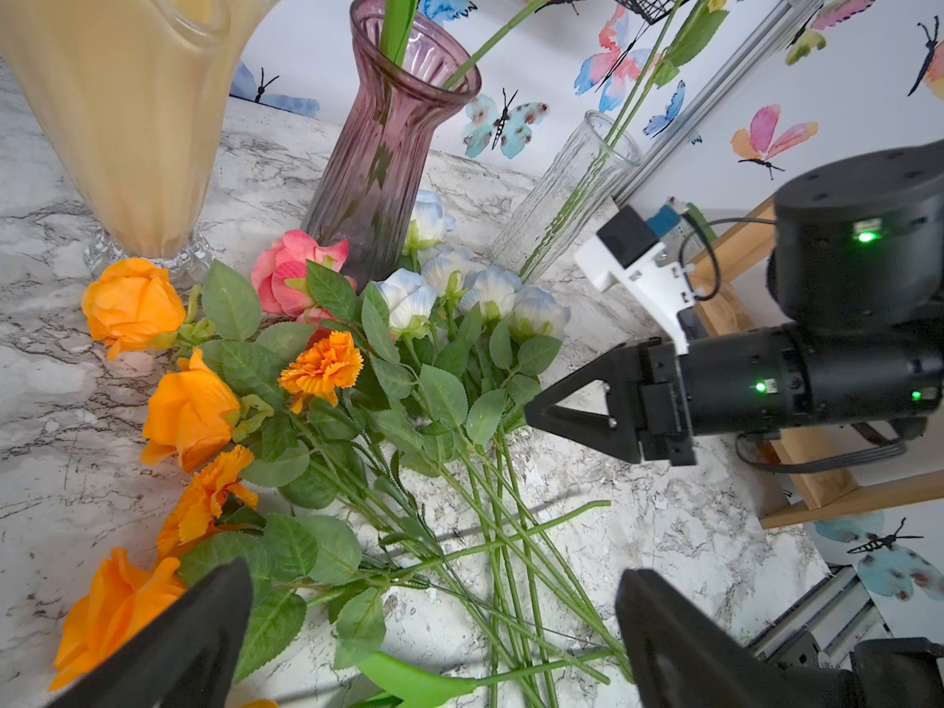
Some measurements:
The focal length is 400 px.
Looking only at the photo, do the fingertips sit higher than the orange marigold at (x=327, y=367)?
No.
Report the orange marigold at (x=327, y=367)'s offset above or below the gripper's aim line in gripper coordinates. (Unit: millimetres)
43 millimetres down.
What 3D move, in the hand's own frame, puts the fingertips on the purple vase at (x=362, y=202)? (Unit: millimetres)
59 millimetres left, 48 millimetres up and 293 millimetres forward.
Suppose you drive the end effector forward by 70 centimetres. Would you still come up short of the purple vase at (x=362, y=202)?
No.
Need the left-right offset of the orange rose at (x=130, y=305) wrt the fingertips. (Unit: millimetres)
208 millimetres left.
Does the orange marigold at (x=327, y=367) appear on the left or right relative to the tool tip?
Left.
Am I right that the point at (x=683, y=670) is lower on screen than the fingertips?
Yes.
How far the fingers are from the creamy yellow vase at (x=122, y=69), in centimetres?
24.3 centimetres.
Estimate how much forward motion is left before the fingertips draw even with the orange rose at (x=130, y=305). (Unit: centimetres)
19.8 centimetres.
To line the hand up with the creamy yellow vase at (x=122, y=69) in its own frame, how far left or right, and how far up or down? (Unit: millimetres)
143 millimetres left and 117 millimetres up.
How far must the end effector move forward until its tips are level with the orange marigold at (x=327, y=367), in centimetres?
18.7 centimetres.
